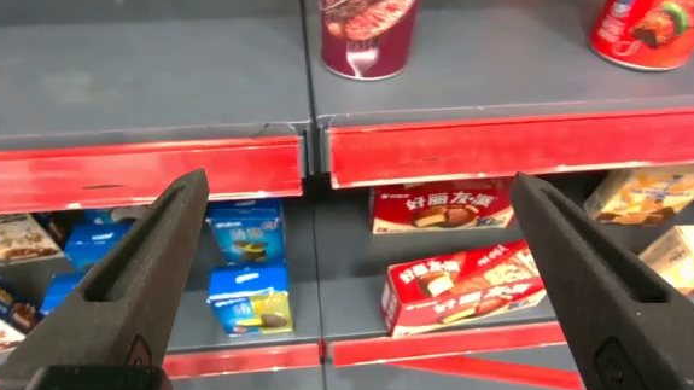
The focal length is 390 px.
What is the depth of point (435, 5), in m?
0.339
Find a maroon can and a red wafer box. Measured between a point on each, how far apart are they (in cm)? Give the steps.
Maroon can: pixel (368, 6), depth ≈ 23.3 cm
Red wafer box: pixel (452, 290), depth ≈ 49.9 cm
Difference across the image ≈ 26.6 cm
Depth difference = 49.9 − 23.3 = 26.6 cm
Straight-line distance = √(difference across the image² + depth difference²) = √(26.6² + 26.6²) = 37.6 cm
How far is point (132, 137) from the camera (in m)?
0.244
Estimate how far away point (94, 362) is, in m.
0.063
